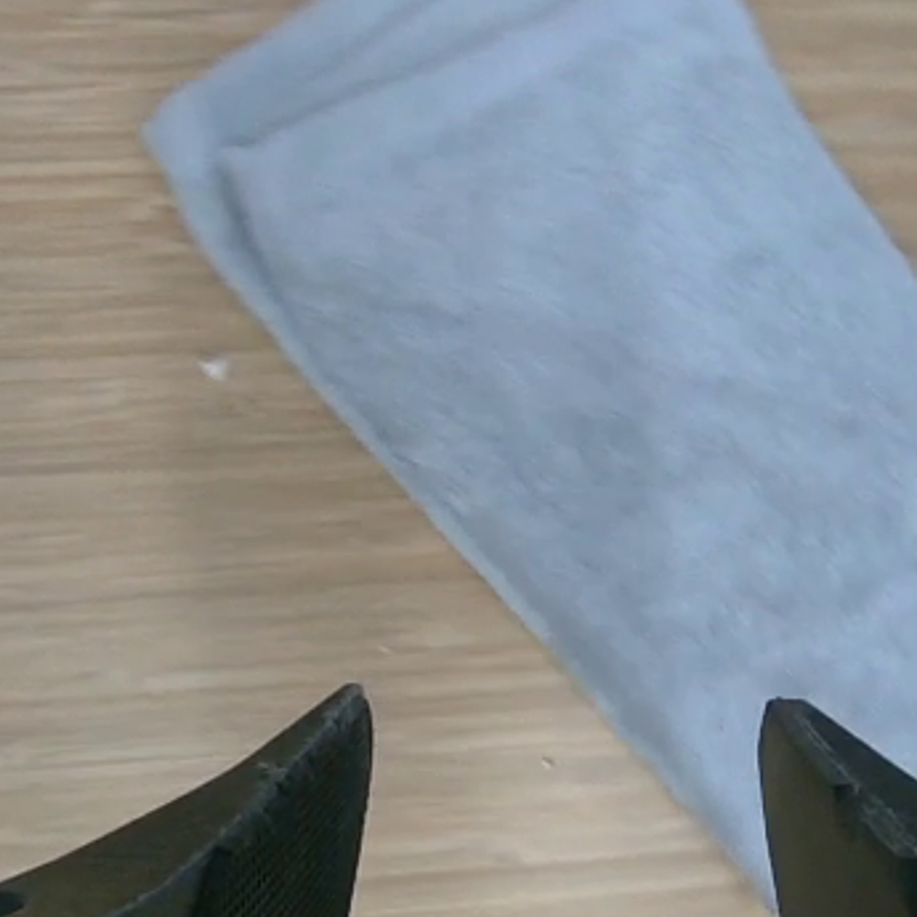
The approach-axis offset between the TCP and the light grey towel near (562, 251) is 16 centimetres.
